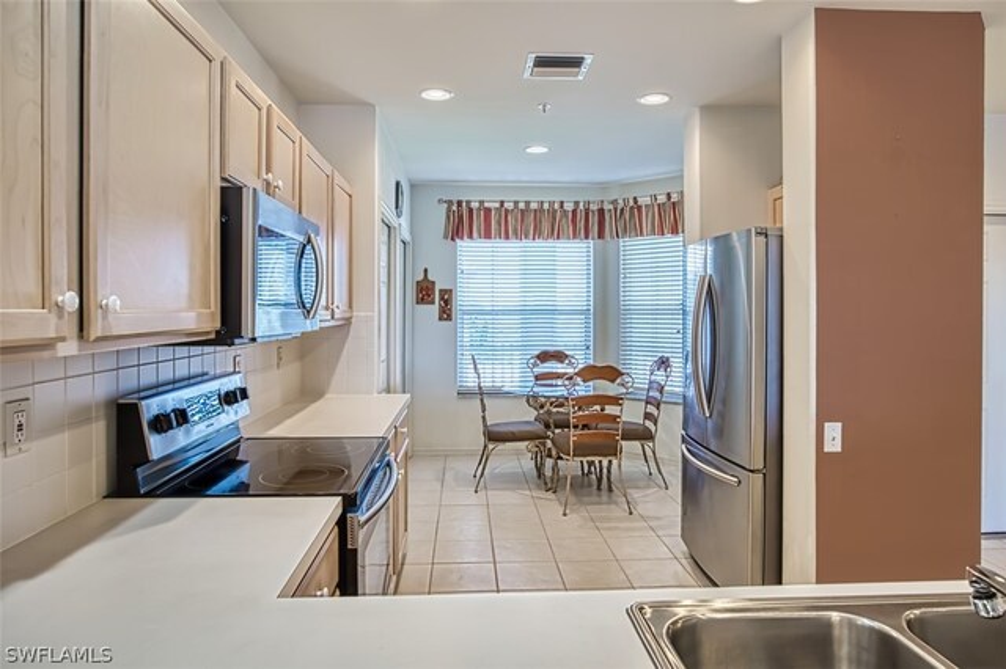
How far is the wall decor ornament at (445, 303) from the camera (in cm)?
623.4
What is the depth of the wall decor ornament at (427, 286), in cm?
619.1
